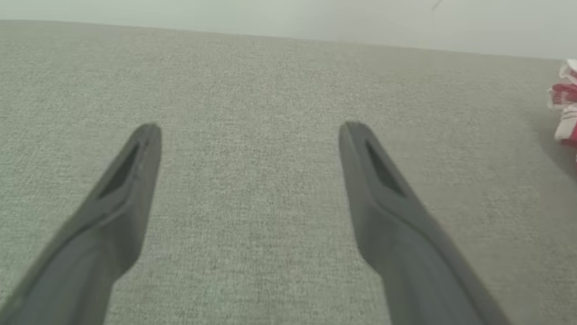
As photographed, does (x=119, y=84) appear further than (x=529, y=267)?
Yes

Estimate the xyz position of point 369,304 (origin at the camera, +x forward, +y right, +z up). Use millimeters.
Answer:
(205, 36, -62)

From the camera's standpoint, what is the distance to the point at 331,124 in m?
0.302

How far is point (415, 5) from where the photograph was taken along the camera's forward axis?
60.2cm

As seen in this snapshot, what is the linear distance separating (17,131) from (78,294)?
0.792 feet

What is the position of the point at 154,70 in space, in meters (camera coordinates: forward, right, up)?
(0.338, -0.105, 0.072)

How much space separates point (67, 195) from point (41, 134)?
62 mm

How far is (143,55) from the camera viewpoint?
359mm

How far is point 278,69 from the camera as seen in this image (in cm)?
36.2

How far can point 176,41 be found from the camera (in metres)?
0.391

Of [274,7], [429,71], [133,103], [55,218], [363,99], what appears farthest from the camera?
[274,7]

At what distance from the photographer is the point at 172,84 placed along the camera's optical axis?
323 mm

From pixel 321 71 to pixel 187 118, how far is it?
130 mm

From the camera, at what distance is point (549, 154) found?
1.018 ft

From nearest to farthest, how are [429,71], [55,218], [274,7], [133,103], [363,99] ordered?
[55,218] → [133,103] → [363,99] → [429,71] → [274,7]

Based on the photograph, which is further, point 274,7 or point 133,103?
point 274,7

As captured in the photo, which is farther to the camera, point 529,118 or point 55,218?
point 529,118

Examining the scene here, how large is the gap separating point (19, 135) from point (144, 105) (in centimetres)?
8.0

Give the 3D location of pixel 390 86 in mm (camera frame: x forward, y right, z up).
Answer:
(360, 82, 61)

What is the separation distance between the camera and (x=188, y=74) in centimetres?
33.7

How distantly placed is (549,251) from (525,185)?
0.050 meters

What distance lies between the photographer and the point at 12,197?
22.3 cm

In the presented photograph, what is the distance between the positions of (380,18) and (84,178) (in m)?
0.488
